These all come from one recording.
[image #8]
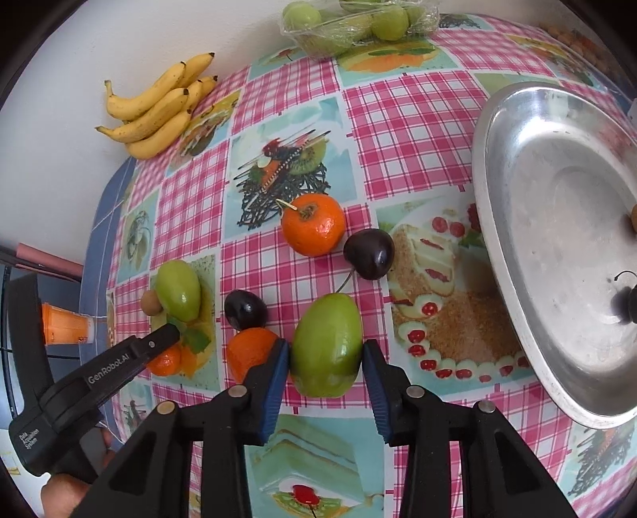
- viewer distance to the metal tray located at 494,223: 0.089m
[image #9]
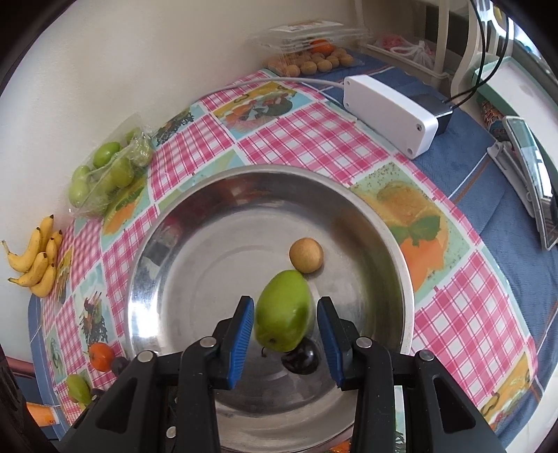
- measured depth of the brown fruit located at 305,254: 0.150m
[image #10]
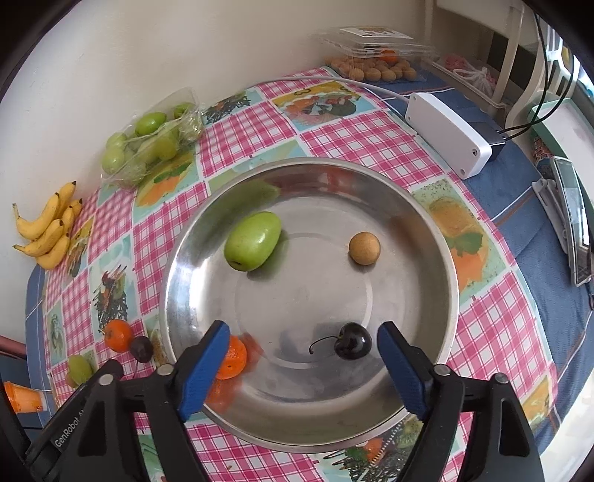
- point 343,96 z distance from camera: 0.264m
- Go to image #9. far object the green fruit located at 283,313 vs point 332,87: point 332,87
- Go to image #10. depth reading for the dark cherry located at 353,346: 0.146m
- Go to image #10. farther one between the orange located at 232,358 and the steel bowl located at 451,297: the orange
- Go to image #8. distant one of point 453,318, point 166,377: point 166,377
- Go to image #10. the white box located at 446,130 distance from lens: 0.182m
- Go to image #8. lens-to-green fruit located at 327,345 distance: 0.109m
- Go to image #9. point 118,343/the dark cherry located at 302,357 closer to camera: the dark cherry located at 302,357
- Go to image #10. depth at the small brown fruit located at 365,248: 0.168m
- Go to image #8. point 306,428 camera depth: 0.137m
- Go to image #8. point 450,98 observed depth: 0.136m
